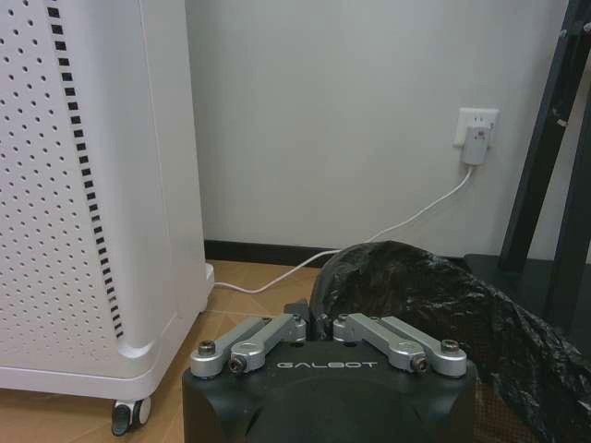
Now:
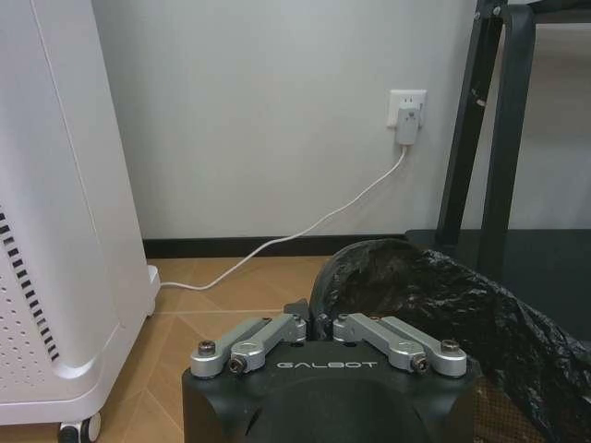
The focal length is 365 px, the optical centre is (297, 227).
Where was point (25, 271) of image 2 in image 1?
[104, 250]
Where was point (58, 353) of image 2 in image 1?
[123, 332]
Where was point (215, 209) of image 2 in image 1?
[272, 215]
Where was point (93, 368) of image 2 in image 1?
[151, 352]
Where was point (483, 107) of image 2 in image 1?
[564, 128]
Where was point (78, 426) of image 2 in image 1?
[131, 406]
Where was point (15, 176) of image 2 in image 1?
[108, 161]
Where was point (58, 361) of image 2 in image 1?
[122, 339]
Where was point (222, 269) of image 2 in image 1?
[273, 275]
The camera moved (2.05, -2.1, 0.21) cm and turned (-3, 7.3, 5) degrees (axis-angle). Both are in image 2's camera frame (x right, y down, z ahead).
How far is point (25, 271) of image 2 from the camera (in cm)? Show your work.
In image 1: (104, 250)
Lens distortion: small
Without the rotation = (104, 250) rotated by (3, -7.3, -5) degrees = (43, 252)
Parallax in y = 252 - 271 = -19 px
Pixels from centre = 252 - 227 = 25 px
Depth = (focal length × move down - pixels from centre × move ahead) / parallax = (365 × (-2.1) - 25 × 0.21) / (-19) = (-766.5 - 5.25) / (-19) = -771.75 / (-19) = 40.6 cm
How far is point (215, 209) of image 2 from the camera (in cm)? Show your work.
In image 1: (272, 215)
Lens distortion: small
Without the rotation = (272, 215) rotated by (3, -7.3, -5) degrees = (223, 200)
Parallax in y = 200 - 209 = -9 px, too small to triangulate
Depth ≈ 94.8 cm
